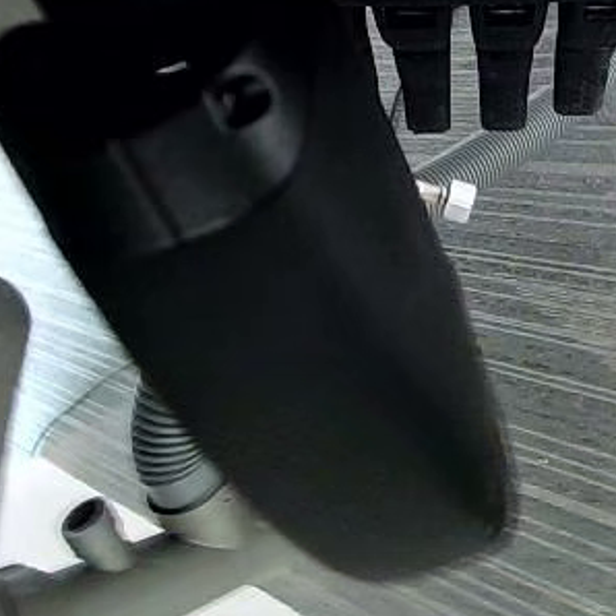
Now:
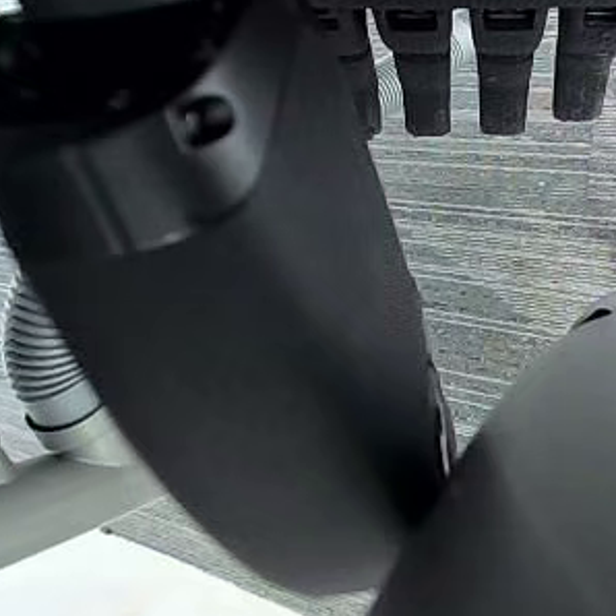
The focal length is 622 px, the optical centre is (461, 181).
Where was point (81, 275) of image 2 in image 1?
on the gripper
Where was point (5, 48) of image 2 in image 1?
on the gripper
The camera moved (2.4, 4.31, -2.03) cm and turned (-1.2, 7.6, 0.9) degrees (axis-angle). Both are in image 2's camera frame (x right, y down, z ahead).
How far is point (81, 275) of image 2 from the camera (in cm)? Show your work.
Match in image 1: it moves with the camera, so can't triangulate
Depth by eye: about 4.9 cm
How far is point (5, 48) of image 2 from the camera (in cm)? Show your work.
Match in image 1: it moves with the camera, so can't triangulate
Depth by eye: about 5.1 cm
